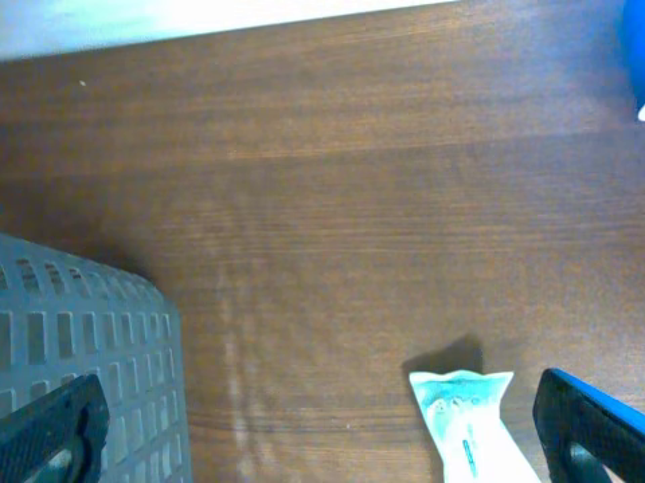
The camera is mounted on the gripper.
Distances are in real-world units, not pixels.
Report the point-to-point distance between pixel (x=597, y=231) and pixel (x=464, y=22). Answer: ~240 mm.
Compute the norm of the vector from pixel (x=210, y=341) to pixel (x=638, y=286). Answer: ~397 mm.
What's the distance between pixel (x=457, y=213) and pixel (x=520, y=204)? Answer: ~57 mm.
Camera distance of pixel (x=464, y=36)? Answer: ~432 mm.
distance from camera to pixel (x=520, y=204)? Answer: ~401 mm.
